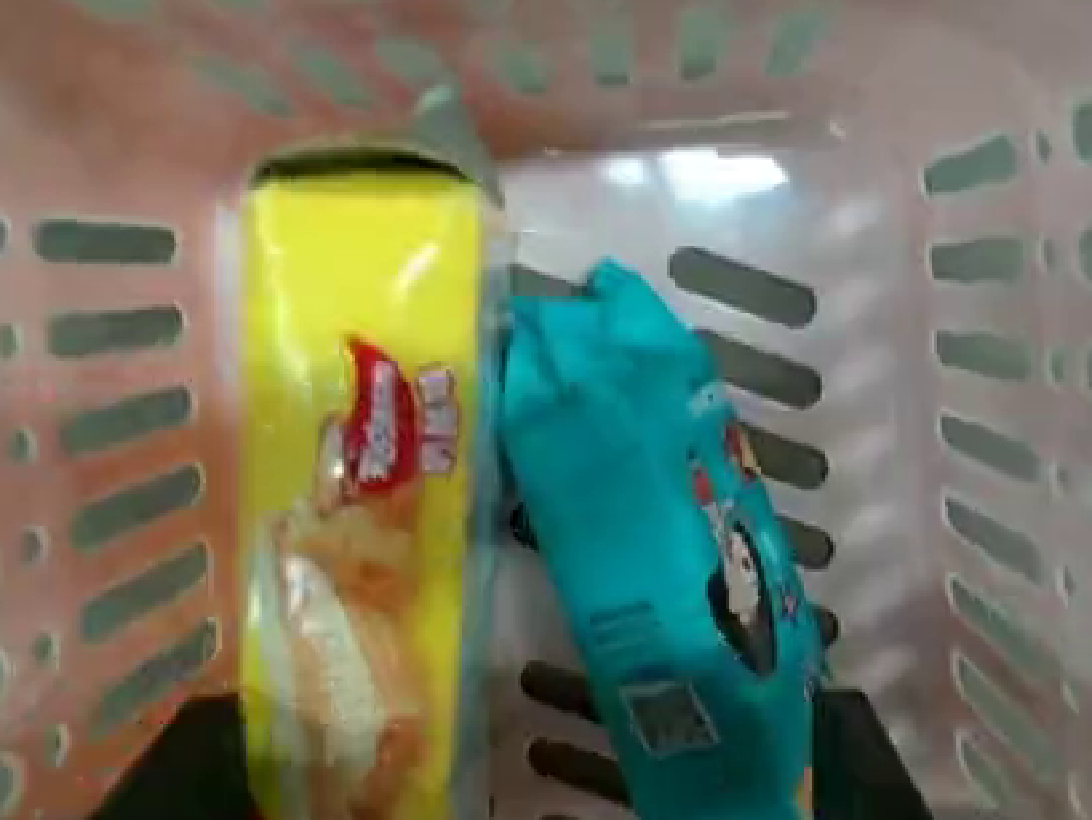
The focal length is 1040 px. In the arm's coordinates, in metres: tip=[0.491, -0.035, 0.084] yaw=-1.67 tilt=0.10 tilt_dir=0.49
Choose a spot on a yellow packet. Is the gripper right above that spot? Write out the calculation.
Yellow packet: pixel (367, 580)
Going straight down, the gripper lands at: (560, 626)
Gap right in the picture: about -0.021 m
Gap up in the picture: about 0.024 m
Picture right, in the arm's axes = (cos(yaw), sin(yaw)) = (cos(-1.67), sin(-1.67)) = (-0.099, -0.995)
Picture up, in the arm's axes = (-sin(yaw), cos(yaw)) = (0.995, -0.099)
Move = gap right * picture right + gap up * picture up = -0.021 * (-0.099, -0.995) + 0.024 * (0.995, -0.099) = (0.026, 0.019) m
Goal = tip + move = (0.491, -0.035) + (0.026, 0.019) = (0.517, -0.016) m
Length of the move = sqrt(0.026^2 + 0.019^2) = 0.032 m
Lined up (within 0.02 m)? 0.032 >= 0.02, so no
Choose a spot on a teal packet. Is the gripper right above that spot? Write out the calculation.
Teal packet: pixel (668, 580)
Going straight down, the gripper lands at: (560, 626)
Gap right in the picture: about 0.020 m
Gap up in the picture: about 0.011 m
Picture right, in the arm's axes = (cos(yaw), sin(yaw)) = (cos(-1.67), sin(-1.67)) = (-0.099, -0.995)
Picture up, in the arm's axes = (-sin(yaw), cos(yaw)) = (0.995, -0.099)
Move = gap right * picture right + gap up * picture up = 0.020 * (-0.099, -0.995) + 0.011 * (0.995, -0.099) = (0.009, -0.021) m
Goal = tip + move = (0.491, -0.035) + (0.009, -0.021) = (0.500, -0.056) m
Length of the move = sqrt(0.009^2 + (-0.021)^2) = 0.023 m
Lined up (within 0.02 m)? 0.023 >= 0.02, so no
